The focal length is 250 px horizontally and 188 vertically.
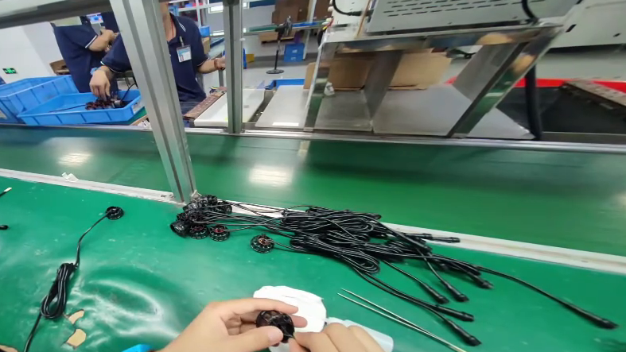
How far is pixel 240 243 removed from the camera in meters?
0.437

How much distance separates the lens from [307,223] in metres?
0.473

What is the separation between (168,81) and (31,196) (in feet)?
1.882

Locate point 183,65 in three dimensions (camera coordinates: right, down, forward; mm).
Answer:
(-591, -734, 1138)

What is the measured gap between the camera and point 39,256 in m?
0.296

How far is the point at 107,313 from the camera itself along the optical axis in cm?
26.5

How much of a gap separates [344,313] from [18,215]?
701 mm

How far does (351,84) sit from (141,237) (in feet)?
4.012

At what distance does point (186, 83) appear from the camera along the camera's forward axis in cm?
122.1

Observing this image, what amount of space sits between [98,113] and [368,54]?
1.164 meters

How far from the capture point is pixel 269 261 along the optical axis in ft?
1.380

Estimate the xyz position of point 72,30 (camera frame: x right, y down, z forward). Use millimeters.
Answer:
(-1266, -1130, 1054)

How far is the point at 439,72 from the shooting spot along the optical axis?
140.0 centimetres

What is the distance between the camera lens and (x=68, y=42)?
1.095 m

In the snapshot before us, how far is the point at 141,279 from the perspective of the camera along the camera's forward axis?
12.78 inches

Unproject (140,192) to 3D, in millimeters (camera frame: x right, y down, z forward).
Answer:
(-393, 50, 510)
